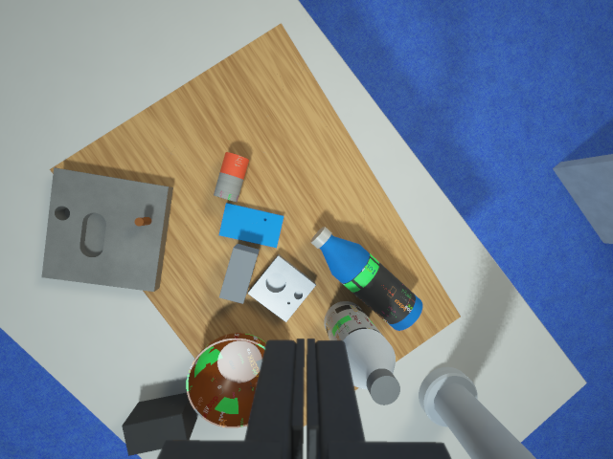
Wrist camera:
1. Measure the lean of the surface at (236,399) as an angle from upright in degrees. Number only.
36
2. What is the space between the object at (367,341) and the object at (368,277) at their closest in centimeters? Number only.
1.1
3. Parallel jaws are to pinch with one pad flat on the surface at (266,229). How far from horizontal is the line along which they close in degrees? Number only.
90
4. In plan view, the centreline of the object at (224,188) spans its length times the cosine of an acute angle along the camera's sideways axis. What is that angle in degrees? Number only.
73
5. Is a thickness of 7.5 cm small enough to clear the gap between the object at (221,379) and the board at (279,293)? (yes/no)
No
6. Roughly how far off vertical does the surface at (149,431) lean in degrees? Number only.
90
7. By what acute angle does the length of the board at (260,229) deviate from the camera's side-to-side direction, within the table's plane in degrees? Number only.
13
